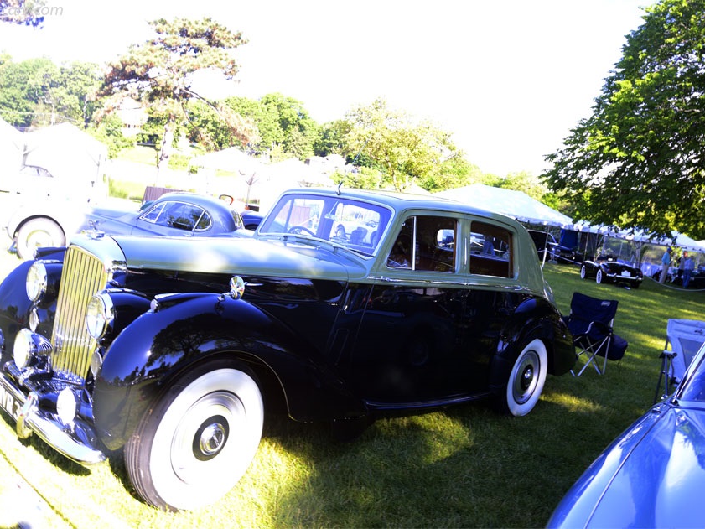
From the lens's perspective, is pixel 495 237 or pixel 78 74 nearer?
pixel 495 237

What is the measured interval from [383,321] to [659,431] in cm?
175

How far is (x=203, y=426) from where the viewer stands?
291cm

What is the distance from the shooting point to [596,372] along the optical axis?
7087 millimetres

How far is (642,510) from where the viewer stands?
2271 millimetres

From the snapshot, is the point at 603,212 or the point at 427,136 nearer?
the point at 603,212

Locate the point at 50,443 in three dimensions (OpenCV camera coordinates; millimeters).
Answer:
(-1462, 865, 2642)

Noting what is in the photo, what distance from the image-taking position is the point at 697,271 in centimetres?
2979

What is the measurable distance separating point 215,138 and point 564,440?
37731mm

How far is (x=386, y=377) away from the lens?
385cm

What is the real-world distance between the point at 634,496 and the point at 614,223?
21.8 metres

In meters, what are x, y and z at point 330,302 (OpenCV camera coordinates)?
(-0.14, 0.25, 3.55)

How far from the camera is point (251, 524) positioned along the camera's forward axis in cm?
285

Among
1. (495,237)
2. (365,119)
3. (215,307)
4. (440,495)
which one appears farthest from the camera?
(365,119)

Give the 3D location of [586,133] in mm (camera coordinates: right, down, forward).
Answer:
(8378, -4686, 19496)

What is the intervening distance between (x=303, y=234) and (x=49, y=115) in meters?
53.0

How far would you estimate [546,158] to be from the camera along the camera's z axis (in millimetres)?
20952

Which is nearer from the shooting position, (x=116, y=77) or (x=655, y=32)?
(x=655, y=32)

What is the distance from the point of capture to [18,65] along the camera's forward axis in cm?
4318

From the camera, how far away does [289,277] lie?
3438mm

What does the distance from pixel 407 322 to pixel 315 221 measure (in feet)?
3.52

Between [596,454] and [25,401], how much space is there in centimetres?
413

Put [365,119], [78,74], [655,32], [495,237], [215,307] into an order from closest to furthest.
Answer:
[215,307], [495,237], [655,32], [365,119], [78,74]
